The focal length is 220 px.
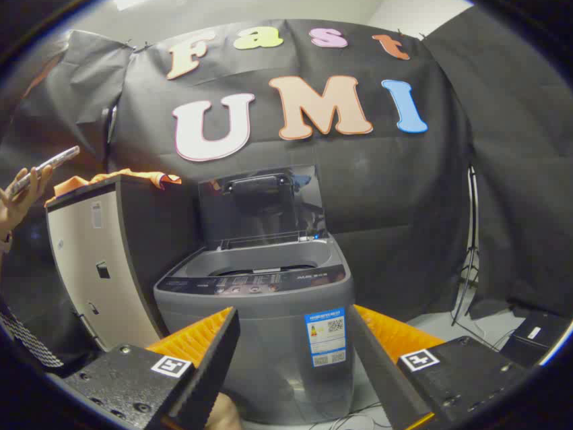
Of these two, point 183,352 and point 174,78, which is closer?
point 183,352

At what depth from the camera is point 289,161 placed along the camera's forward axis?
686mm

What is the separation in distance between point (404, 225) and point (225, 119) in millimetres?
765

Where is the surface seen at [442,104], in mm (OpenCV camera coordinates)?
(719, -602, 709)

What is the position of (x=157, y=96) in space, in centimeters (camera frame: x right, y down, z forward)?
(-53.0, -55.6, 66.1)

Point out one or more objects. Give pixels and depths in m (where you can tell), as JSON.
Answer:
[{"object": "label", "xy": [326, 336]}, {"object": "stand", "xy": [470, 253], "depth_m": 0.777}, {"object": "orange clothes", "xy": [148, 176], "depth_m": 0.381}, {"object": "phone", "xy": [64, 157]}, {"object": "pale cabinet", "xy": [91, 273]}, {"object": "washing machine", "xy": [262, 320]}]

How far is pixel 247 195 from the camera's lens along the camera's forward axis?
26.77 inches

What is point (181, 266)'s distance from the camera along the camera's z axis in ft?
1.396

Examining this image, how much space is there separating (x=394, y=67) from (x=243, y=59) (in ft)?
2.189

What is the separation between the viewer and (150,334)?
305mm

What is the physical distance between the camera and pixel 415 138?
706 mm

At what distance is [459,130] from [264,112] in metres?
0.880

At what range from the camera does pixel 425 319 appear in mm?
800

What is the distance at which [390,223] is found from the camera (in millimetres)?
716

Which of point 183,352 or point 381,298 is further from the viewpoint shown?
point 381,298

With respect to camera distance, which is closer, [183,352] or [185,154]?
[183,352]

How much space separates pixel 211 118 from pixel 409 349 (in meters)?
0.821

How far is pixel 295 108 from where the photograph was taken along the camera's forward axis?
0.681 metres
